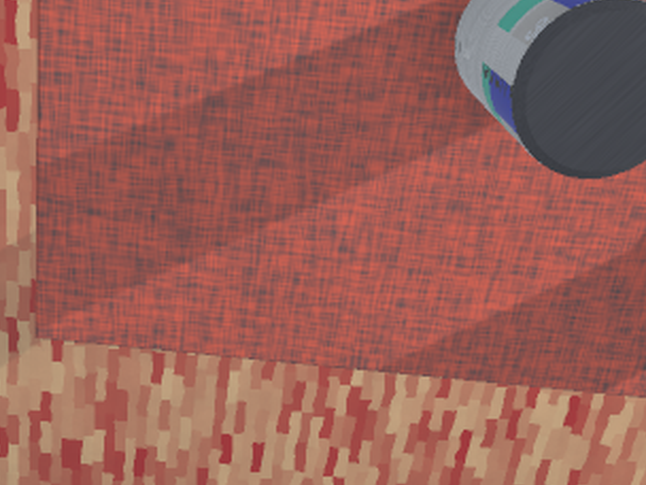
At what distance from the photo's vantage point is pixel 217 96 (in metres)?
0.476

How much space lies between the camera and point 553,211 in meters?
0.509

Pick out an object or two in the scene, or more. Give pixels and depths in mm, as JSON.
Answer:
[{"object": "can", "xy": [574, 71], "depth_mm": 359}]

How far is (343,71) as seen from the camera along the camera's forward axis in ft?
1.562

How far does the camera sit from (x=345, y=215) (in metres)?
0.502

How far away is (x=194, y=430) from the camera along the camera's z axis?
4.746 feet

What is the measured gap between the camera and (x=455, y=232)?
0.510 metres
